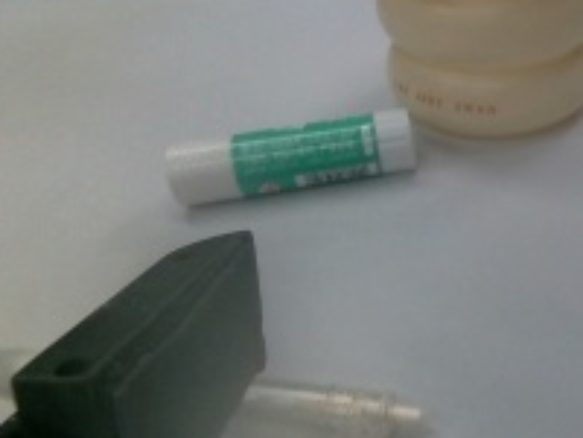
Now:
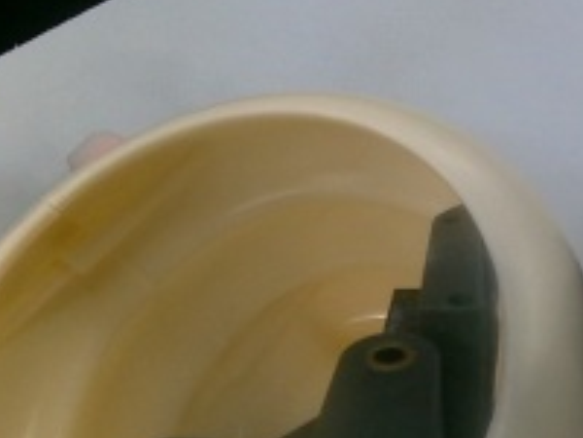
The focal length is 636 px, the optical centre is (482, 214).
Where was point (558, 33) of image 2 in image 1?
[197, 25]
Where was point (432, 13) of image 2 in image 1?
[101, 24]
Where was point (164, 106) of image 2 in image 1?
out of view
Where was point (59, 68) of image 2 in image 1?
out of view
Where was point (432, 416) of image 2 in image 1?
on the gripper
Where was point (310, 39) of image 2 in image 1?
out of view
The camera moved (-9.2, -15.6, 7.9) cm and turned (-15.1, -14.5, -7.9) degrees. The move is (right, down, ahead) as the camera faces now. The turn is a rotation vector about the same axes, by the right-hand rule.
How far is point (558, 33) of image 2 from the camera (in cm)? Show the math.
Match in image 1: (197, 25)
Lens distortion: small
Without the rotation = (197, 25) rotated by (15.1, 14.5, 7.9) degrees = (392, -185)
Parallax in y = -185 − 33 = -218 px
Pixels from centre = -185 − 214 = -399 px
Depth = (focal length × move down − pixels from centre × move ahead) / parallax = (636 × (-15.6) − (-399) × 7.9) / (-218) = (-9921.6 − (-3152.1)) / (-218) = -6769.5 / (-218) = 31.1 cm
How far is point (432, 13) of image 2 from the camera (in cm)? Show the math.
Match in image 1: (101, 24)
Lens distortion: small
Without the rotation = (101, 24) rotated by (15.1, 14.5, 7.9) degrees = (302, -188)
Parallax in y = -188 − 13 = -201 px
Pixels from centre = -188 − 214 = -402 px
Depth = (focal length × move down − pixels from centre × move ahead) / parallax = (636 × (-15.6) − (-402) × 7.9) / (-201) = (-9921.6 − (-3175.8)) / (-201) = -6745.8 / (-201) = 33.6 cm
